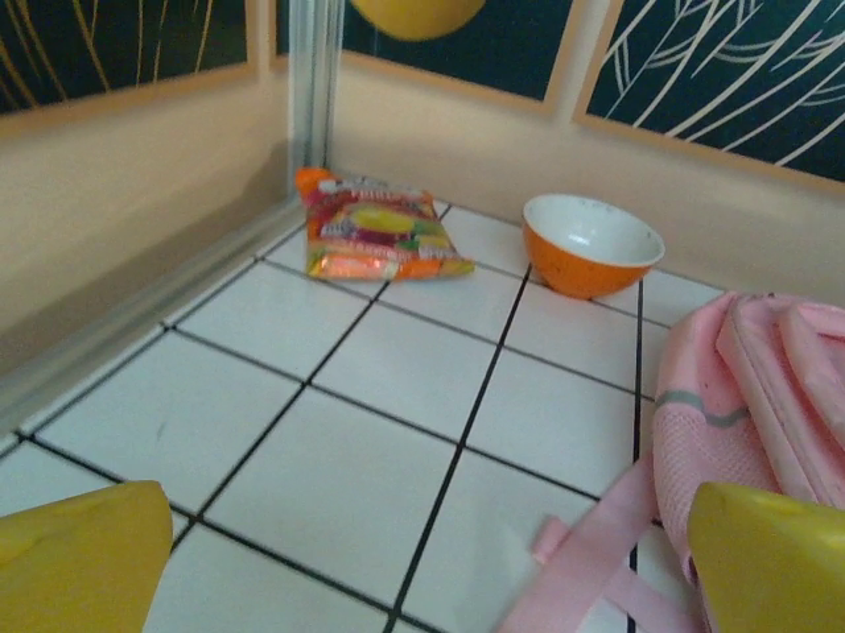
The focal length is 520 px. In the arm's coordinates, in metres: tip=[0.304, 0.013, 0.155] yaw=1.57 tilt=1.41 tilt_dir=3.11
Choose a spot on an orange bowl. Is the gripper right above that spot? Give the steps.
Orange bowl: at (590, 244)
Spot straight below the gripper: below the image
Offset right in the image ≈ 0.171 m
Offset up in the image ≈ 0.359 m
Image right, in the arm's axes = (cos(yaw), sin(yaw)) = (cos(1.57), sin(1.57)) = (0.001, 1.000)
Image up, in the arm's axes = (-sin(yaw), cos(yaw)) = (-1.000, 0.001)
Move = offset right × image right + offset up × image up = 0.171 × (0.001, 1.000) + 0.359 × (-1.000, 0.001) = (-0.359, 0.171) m
Target = tip + move = (0.304, 0.013) + (-0.359, 0.171) = (-0.055, 0.184) m
Length of the move = √((-0.359)² + 0.171²) = 0.398 m
Lined up (within 0.02 m)? 0.398 ≥ 0.02, so no
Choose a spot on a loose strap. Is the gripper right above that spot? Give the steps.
Loose strap: at (594, 567)
Spot straight below the gripper: below the image
Offset right in the image ≈ 0.111 m
Offset up in the image ≈ 0.076 m
Image right, in the arm's axes = (cos(yaw), sin(yaw)) = (cos(1.57), sin(1.57)) = (0.001, 1.000)
Image up, in the arm's axes = (-sin(yaw), cos(yaw)) = (-1.000, 0.001)
Move = offset right × image right + offset up × image up = 0.111 × (0.001, 1.000) + 0.076 × (-1.000, 0.001) = (-0.076, 0.111) m
Target = tip + move = (0.304, 0.013) + (-0.076, 0.111) = (0.228, 0.124) m
Length of the move = √((-0.076)² + 0.111²) = 0.135 m
Lined up (within 0.02 m)? 0.135 ≥ 0.02, so no
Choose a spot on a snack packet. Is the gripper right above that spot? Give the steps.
Snack packet: at (376, 231)
Spot straight below the gripper: below the image
Offset right in the image ≈ -0.017 m
Offset up in the image ≈ 0.320 m
Image right, in the arm's axes = (cos(yaw), sin(yaw)) = (cos(1.57), sin(1.57)) = (0.001, 1.000)
Image up, in the arm's axes = (-sin(yaw), cos(yaw)) = (-1.000, 0.001)
Move = offset right × image right + offset up × image up = -0.017 × (0.001, 1.000) + 0.320 × (-1.000, 0.001) = (-0.320, -0.017) m
Target = tip + move = (0.304, 0.013) + (-0.320, -0.017) = (-0.016, -0.004) m
Length of the move = √((-0.320)² + (-0.017)²) = 0.320 m
Lined up (within 0.02 m)? 0.320 ≥ 0.02, so no
